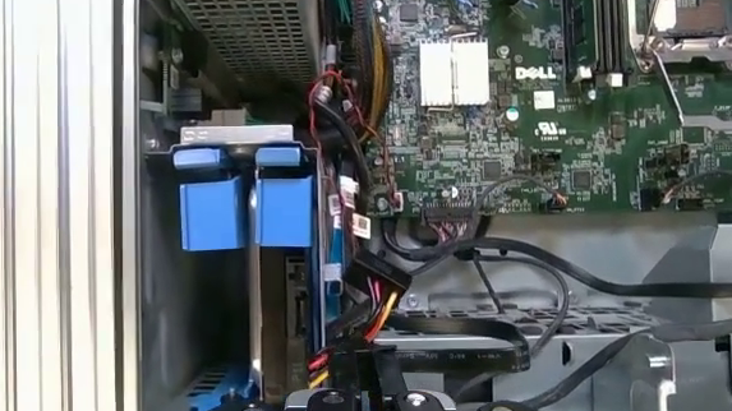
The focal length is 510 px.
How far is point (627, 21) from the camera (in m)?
0.329
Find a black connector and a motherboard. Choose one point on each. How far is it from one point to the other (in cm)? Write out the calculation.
Black connector: at (367, 266), depth: about 18.9 cm
Motherboard: at (537, 70), depth: about 33.2 cm
Offset in the image plane: about 16.9 cm
Depth offset = 33.2 - 18.9 = 14.3 cm
Total distance = sqrt(offset in the image plane^2 + depth offset^2) = sqrt(16.9^2 + 14.3^2) = 22.1 cm
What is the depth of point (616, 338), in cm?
24.5
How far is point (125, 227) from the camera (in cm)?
18.6
